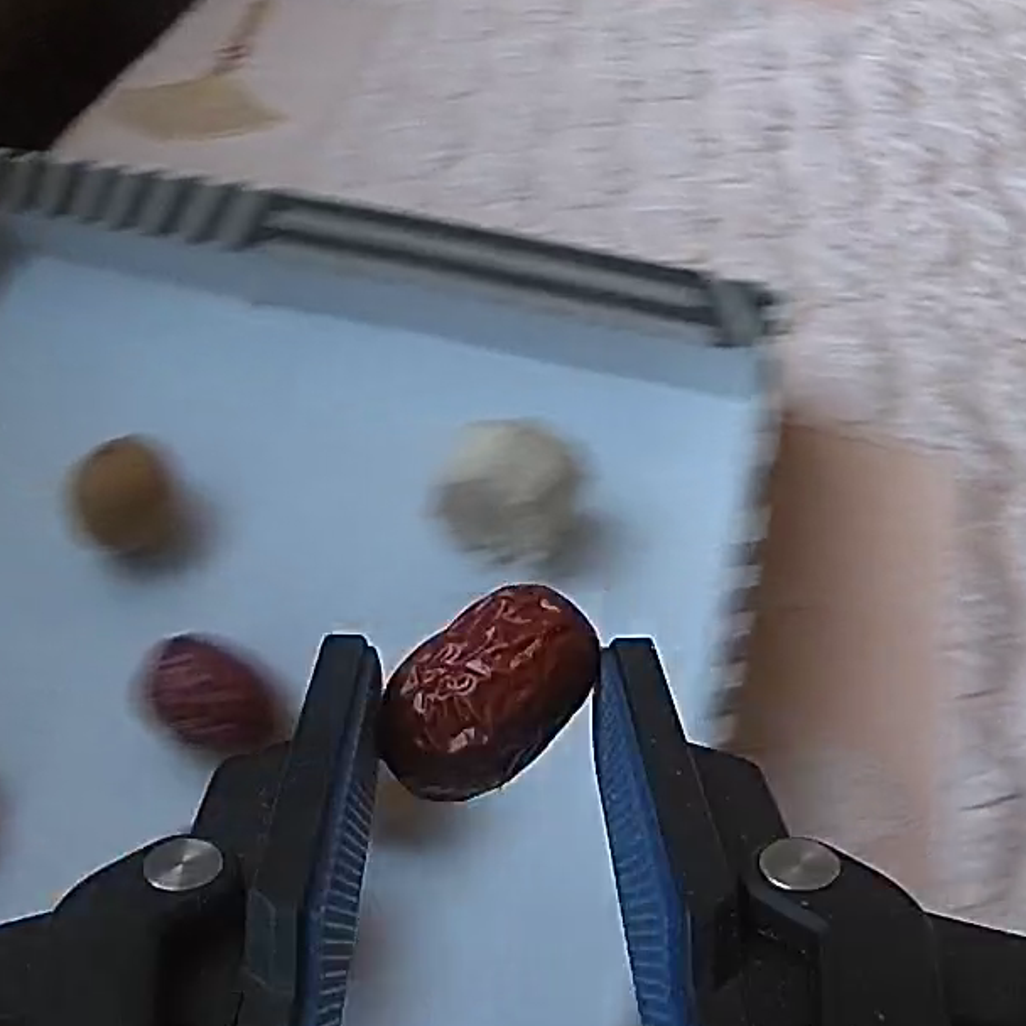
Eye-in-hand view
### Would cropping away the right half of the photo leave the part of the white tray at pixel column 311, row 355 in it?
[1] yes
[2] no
1

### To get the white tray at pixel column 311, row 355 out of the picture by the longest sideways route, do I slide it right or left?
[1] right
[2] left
1

